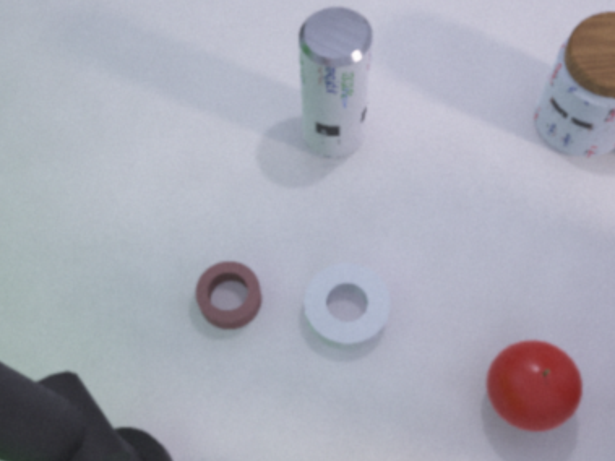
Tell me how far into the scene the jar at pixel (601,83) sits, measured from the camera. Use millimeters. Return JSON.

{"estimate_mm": 594}

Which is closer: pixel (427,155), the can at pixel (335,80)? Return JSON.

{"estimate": "can at pixel (335,80)"}

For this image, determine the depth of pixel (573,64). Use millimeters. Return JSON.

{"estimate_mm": 603}

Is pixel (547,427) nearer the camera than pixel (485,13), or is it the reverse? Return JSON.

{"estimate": "pixel (547,427)"}

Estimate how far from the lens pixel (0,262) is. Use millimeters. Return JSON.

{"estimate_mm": 649}

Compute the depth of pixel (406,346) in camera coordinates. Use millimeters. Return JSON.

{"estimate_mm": 611}

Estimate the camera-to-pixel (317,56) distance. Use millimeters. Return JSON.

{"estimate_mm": 566}

